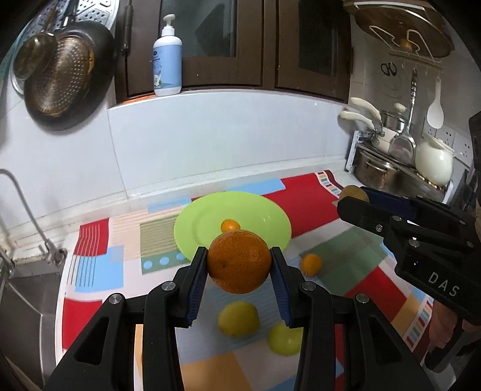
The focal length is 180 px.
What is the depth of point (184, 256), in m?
0.299
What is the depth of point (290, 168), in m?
0.504
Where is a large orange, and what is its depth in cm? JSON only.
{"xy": [239, 261], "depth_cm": 9.6}
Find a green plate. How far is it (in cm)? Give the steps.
Pixel: (197, 224)
Edges: (174, 229), (287, 216)
Size in the image = sqrt((287 - 174)^2 + (229 - 216)^2) = 114 px
True size ≈ 22.2 cm
Depth = focal length * true size / size in the image = 180 * 22.2 / 114 = 35.1 cm
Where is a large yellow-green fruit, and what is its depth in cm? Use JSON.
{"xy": [237, 319], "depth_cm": 17.6}
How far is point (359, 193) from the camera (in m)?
0.119
